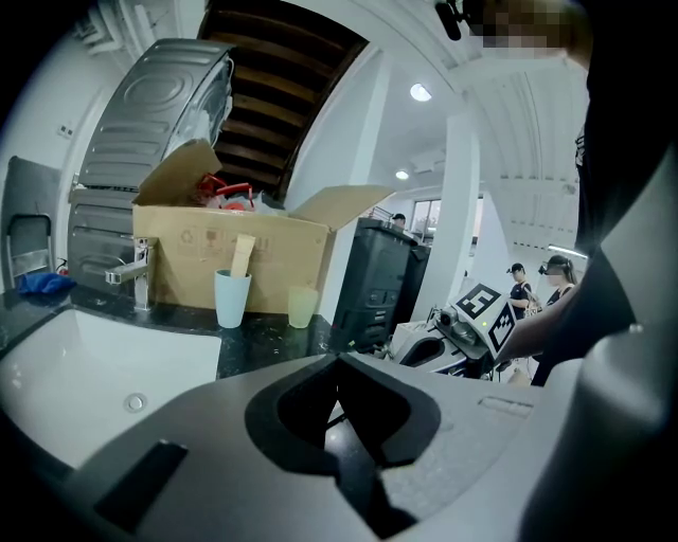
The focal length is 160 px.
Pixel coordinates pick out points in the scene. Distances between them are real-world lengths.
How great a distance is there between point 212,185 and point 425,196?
6.852m

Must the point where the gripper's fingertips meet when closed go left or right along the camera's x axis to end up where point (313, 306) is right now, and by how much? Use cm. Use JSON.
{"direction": "left", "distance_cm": 7.7}

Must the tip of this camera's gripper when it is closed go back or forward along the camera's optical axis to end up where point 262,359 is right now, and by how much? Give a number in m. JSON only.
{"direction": "forward", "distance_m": 0.146}

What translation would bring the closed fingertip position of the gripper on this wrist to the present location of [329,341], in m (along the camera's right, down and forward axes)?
(-0.028, 0.121, 0.269)

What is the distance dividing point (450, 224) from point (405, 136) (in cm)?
423.7

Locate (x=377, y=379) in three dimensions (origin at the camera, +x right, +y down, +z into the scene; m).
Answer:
(0.018, 0.050, 0.065)

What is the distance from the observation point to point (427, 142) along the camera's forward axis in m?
3.385

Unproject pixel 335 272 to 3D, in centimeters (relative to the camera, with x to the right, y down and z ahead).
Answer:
(-1.4, 0.6, 77.3)

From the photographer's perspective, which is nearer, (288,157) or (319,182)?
(319,182)

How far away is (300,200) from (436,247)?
124.1 centimetres

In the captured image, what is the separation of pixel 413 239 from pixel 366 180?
1.839 feet

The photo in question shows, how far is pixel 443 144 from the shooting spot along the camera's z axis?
3.224 m

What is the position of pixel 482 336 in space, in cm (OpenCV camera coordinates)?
(17.6, 7.9, 14.8)

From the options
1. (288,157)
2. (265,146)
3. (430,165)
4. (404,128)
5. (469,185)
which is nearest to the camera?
(469,185)

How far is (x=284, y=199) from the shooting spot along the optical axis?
6.973 ft

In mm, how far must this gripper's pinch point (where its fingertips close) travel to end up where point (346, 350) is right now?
277

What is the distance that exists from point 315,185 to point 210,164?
2.546 feet

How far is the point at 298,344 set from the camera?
1.096 feet

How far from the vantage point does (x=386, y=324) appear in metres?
1.165

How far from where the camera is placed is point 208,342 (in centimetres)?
24.9

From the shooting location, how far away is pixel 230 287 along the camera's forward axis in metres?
0.298

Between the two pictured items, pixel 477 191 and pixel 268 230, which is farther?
pixel 477 191

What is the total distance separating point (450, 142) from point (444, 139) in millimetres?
3567

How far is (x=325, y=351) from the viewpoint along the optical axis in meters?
0.330

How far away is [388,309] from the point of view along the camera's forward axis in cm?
114.7

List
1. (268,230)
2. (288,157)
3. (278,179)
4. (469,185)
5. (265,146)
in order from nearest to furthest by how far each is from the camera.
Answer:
1. (268,230)
2. (469,185)
3. (265,146)
4. (288,157)
5. (278,179)

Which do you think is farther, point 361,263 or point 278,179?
point 278,179
